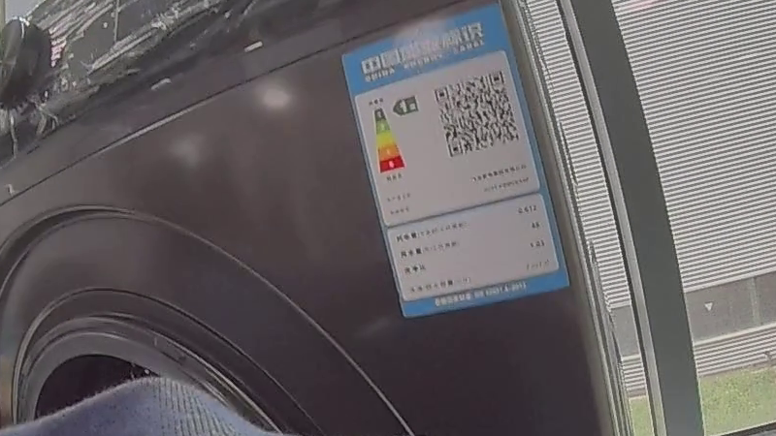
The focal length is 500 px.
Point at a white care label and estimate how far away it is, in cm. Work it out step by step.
Position in the image: (452, 161)
Edge pixels: (418, 22), (487, 303)
Size in the image = sqrt((487 - 418)^2 + (303 - 22)^2) = 289 px
True size ≈ 11.3 cm
Depth = focal length * true size / size in the image = 500 * 11.3 / 289 = 19.6 cm
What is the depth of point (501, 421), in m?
0.194
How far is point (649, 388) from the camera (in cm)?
82.2
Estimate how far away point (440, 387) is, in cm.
20.0
